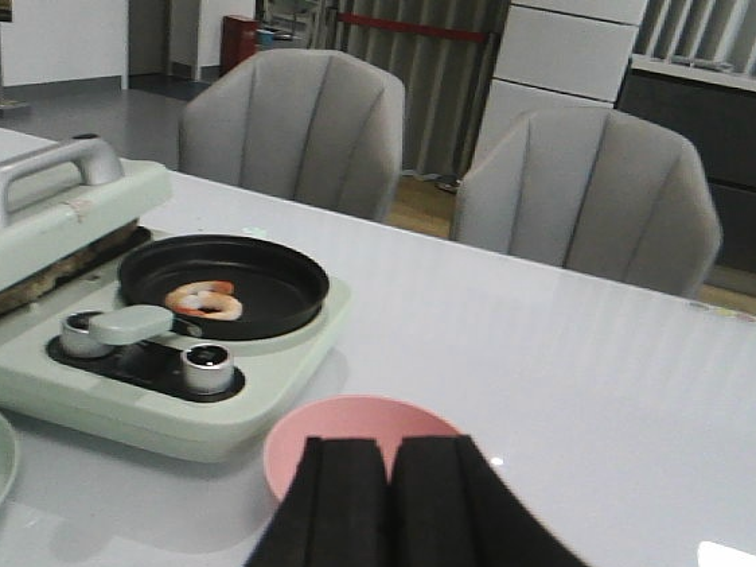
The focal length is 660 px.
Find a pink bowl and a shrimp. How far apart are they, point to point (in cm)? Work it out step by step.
Pink bowl: pixel (388, 420), depth ≈ 45.8 cm
Shrimp: pixel (206, 299), depth ≈ 51.4 cm
Difference in the image plane ≈ 16.5 cm
Depth difference = 51.4 − 45.8 = 5.6 cm
Straight-line distance = √(difference in the image plane² + depth difference²) = √(16.5² + 5.6²) = 17.4 cm
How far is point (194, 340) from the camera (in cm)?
46.9
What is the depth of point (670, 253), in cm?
121.4
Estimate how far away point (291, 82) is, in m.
1.393
